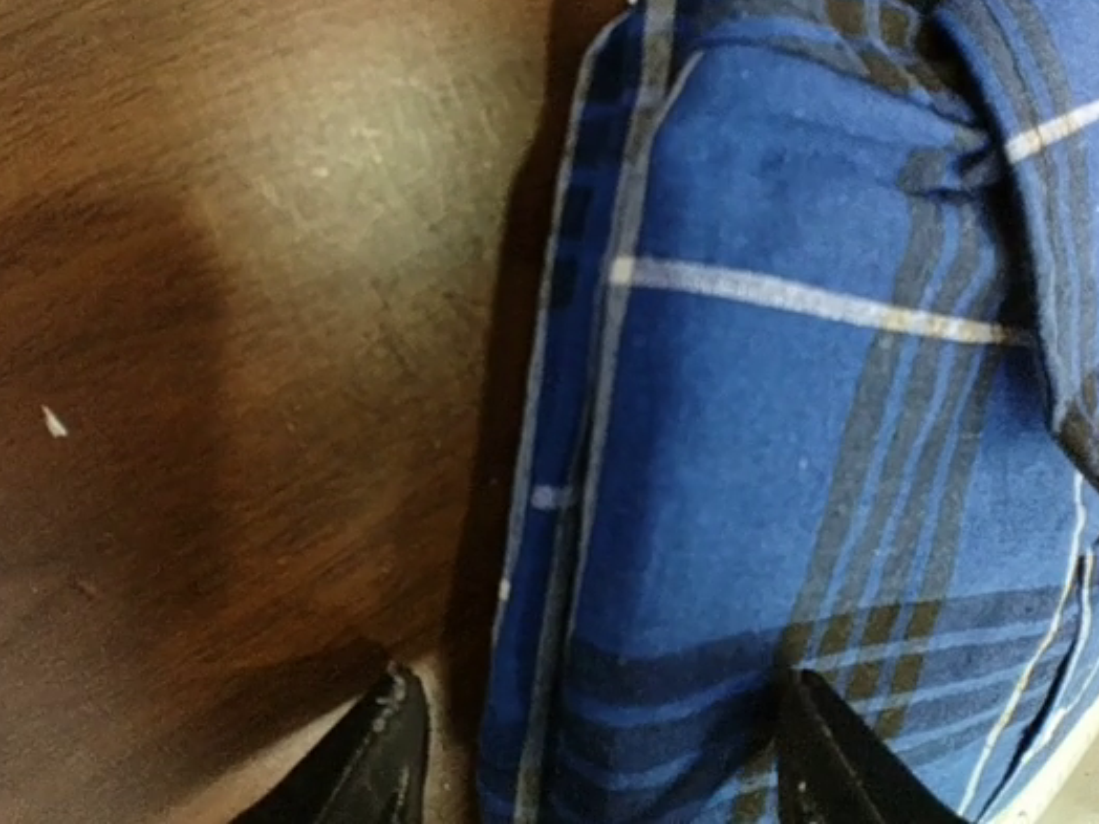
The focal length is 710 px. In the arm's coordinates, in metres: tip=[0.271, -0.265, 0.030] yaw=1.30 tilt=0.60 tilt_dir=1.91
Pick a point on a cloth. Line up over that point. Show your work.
Cloth: at (877, 372)
Where the gripper would land: (601, 708)
Gap right in the picture ≈ 0.034 m
Gap up in the picture ≈ 0.049 m
Picture right, in the arm's axes = (cos(yaw), sin(yaw)) = (cos(1.30), sin(1.30)) = (0.267, 0.964)
Picture up, in the arm's axes = (-sin(yaw), cos(yaw)) = (-0.964, 0.267)
Move = gap right * picture right + gap up * picture up = 0.034 * (0.267, 0.964) + 0.049 * (-0.964, 0.267) = (-0.038, 0.046) m
Goal = tip + move = (0.271, -0.265) + (-0.038, 0.046) = (0.233, -0.219) m
Length of the move = sqrt((-0.038)^2 + 0.046^2) = 0.060 m
Already lined up (within 0.02 m)? 0.060 >= 0.02, so no
